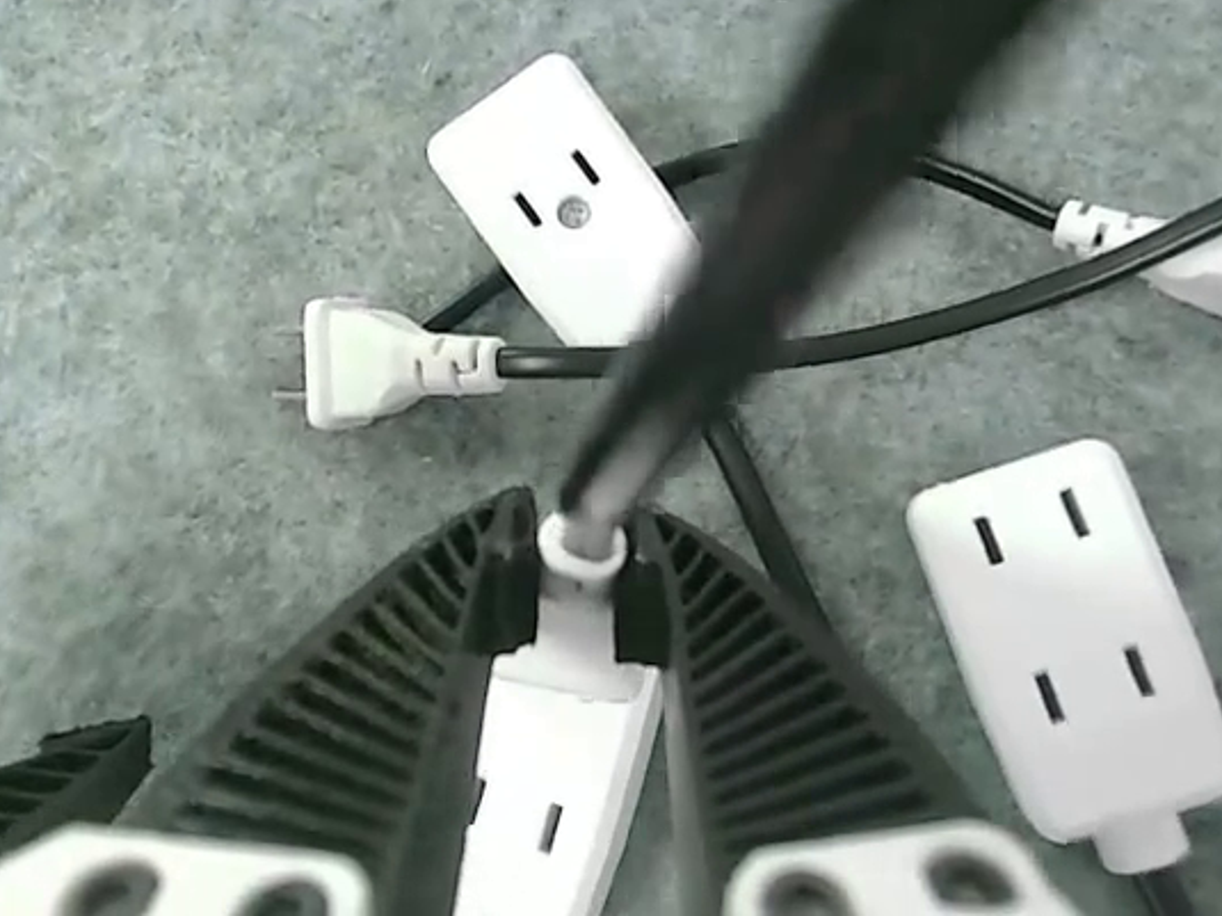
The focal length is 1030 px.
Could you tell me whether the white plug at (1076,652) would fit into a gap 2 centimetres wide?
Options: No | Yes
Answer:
No
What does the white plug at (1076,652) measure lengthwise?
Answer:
6 centimetres.
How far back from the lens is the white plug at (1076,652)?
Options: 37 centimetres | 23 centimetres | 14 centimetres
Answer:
14 centimetres
